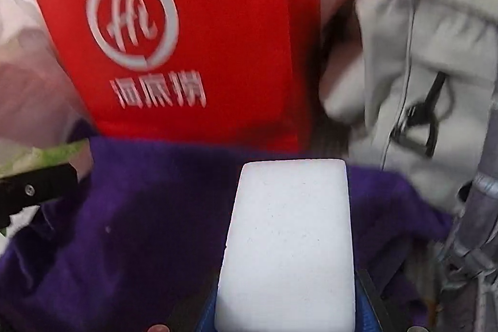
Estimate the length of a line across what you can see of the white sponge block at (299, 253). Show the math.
Actual span: about 4.8 cm
Edge pixels: (224, 253), (352, 253)
Apparent span = 352 - 224 = 128 px
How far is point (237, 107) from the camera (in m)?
0.209
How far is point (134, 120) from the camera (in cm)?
24.1
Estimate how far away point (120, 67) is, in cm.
19.5
